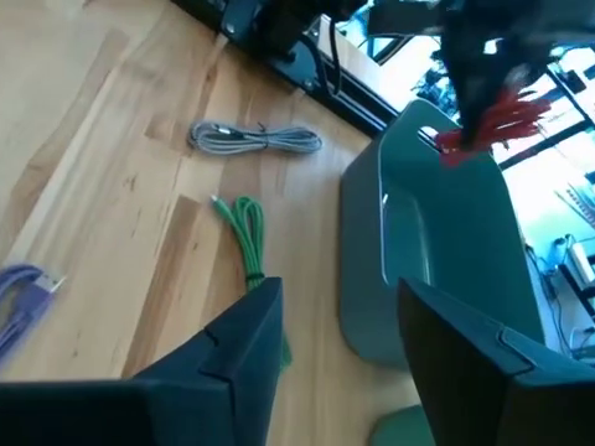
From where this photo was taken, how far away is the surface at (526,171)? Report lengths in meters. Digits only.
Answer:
3.556
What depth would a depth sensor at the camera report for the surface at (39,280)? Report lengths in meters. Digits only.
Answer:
0.241
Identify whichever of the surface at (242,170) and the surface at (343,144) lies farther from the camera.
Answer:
surface at (343,144)
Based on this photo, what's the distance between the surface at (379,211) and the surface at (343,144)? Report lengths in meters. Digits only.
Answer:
0.169
